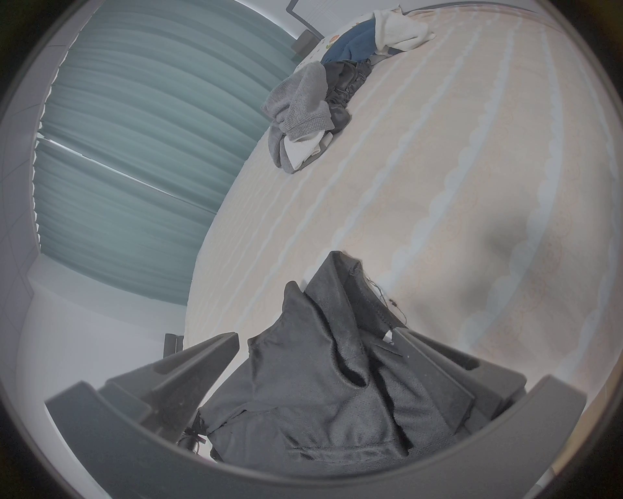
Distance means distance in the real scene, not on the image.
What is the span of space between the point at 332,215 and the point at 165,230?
192.9 centimetres

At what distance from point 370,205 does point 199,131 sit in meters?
1.57

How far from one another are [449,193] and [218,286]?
1.964ft

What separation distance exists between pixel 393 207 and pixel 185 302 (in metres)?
2.83

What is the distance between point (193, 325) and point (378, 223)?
3.021 ft

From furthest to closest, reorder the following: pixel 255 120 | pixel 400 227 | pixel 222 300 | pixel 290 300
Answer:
1. pixel 255 120
2. pixel 222 300
3. pixel 290 300
4. pixel 400 227

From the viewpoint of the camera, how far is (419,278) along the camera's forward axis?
0.382 ft

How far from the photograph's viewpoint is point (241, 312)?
1.048ft

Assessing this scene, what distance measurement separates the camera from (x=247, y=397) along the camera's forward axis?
18.6 cm

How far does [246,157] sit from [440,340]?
1638mm

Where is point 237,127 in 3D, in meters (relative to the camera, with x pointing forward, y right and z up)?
(1.126, -0.603, 1.004)

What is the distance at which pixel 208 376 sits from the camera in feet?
0.19

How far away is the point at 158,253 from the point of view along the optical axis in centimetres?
148.9

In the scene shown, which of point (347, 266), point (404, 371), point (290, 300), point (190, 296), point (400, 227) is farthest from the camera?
point (190, 296)

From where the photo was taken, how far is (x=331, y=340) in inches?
5.11

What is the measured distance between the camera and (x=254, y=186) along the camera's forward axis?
1.826 feet

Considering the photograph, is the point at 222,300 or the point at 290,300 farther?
the point at 222,300

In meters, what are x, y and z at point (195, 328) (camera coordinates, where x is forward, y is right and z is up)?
(0.629, -0.523, -0.357)

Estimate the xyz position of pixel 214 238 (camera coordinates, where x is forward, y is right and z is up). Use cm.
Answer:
(89.5, -56.2, 6.6)

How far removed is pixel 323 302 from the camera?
0.492 ft

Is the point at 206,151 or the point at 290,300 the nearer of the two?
the point at 290,300

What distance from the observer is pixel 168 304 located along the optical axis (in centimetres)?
191.6
